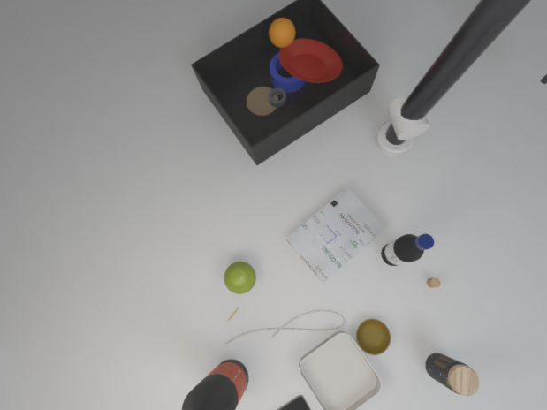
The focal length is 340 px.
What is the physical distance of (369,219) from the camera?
866 millimetres

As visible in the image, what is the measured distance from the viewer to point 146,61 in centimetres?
106.3

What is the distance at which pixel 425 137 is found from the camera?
939mm

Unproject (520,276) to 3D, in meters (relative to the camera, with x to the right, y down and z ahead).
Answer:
(0.617, 0.177, 0.831)

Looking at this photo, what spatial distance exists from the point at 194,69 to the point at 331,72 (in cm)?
37.5

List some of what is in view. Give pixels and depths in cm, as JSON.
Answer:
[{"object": "plate", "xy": [310, 61], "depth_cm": 95.8}, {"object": "bowl", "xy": [373, 337], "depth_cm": 81.5}, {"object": "jar", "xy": [452, 374], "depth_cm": 66.6}, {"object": "tray", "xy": [339, 375], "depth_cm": 79.9}]

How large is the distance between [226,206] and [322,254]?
0.291 meters

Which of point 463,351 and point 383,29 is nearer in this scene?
point 463,351

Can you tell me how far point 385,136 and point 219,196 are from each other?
19.02 inches

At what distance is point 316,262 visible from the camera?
848 millimetres

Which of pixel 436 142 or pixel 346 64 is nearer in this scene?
pixel 436 142

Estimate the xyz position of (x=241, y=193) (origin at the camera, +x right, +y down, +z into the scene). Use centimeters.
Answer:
(-8.8, -3.0, 93.3)

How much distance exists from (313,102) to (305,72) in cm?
9.0

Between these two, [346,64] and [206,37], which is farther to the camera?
[206,37]

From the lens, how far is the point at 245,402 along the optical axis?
0.801 m

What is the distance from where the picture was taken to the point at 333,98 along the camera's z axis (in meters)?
0.874

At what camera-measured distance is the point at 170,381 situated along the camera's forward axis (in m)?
0.825

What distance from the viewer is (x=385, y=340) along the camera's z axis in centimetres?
80.3
